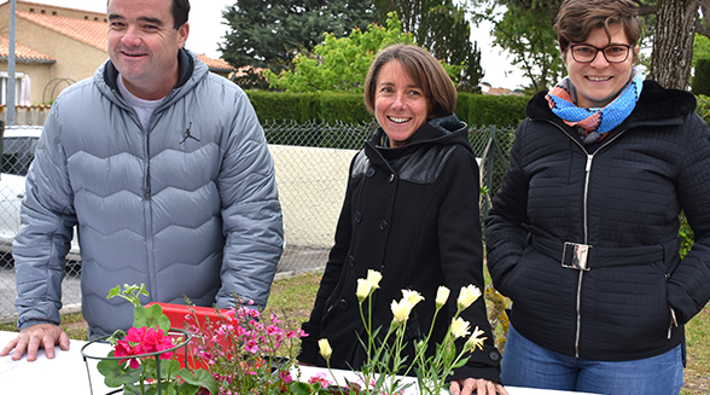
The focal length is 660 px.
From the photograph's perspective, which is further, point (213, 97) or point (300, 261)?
point (300, 261)

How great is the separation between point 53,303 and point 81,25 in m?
36.6

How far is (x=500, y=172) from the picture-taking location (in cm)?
980

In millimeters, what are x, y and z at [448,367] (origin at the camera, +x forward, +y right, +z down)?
(1150, 162, 295)

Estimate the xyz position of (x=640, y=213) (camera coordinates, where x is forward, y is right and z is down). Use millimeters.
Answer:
(1767, 765, 42)

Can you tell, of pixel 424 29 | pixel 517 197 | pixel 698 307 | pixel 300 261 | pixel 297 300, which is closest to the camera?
pixel 698 307

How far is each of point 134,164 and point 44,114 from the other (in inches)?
584

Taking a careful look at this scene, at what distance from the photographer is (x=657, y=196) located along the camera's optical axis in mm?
1770

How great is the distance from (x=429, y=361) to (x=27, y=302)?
137cm

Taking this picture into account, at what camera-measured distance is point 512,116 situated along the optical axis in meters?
11.9

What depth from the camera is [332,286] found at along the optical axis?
217 cm

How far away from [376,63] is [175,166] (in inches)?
27.8

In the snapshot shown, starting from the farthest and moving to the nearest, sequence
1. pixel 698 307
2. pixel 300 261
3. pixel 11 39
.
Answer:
pixel 11 39 > pixel 300 261 > pixel 698 307

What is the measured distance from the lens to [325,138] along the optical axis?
390 inches

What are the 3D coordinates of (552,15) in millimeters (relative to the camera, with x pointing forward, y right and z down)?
(13353, 4009, -3702)

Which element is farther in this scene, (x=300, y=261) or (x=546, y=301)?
(x=300, y=261)

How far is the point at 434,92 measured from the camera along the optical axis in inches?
78.8

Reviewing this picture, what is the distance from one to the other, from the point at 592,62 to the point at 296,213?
7231 mm

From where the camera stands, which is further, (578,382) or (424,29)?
(424,29)

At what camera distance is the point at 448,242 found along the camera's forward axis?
1.84 m

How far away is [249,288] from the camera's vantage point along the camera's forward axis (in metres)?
2.05

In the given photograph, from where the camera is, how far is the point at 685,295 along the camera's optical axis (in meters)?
1.76

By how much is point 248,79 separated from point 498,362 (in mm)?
29011
